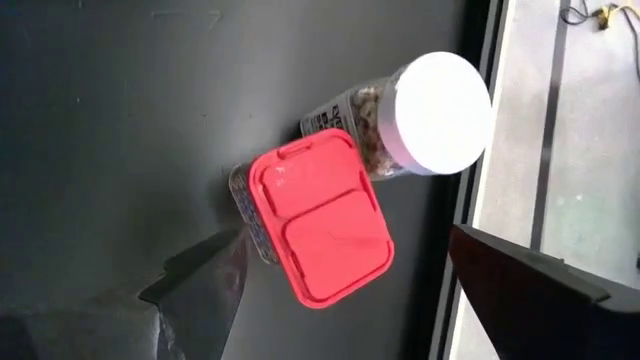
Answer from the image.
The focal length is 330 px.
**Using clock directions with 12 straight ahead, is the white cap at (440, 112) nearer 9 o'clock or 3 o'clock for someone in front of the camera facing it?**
9 o'clock.

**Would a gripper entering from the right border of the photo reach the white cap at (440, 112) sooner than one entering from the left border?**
Yes.

